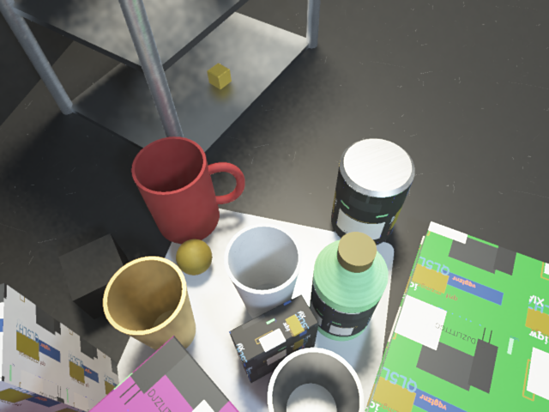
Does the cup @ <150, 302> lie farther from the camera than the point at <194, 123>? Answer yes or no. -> no
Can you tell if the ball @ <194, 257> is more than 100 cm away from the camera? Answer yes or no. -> no
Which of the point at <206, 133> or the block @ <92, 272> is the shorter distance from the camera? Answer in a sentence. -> That's the block @ <92, 272>.
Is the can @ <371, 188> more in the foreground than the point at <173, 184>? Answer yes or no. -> yes
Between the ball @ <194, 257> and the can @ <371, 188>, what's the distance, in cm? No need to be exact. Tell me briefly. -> Approximately 20 cm.
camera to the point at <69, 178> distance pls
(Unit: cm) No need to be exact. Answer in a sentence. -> It's 56 cm away.
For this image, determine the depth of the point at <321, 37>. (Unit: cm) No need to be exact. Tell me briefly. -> Roughly 71 cm from the viewpoint.
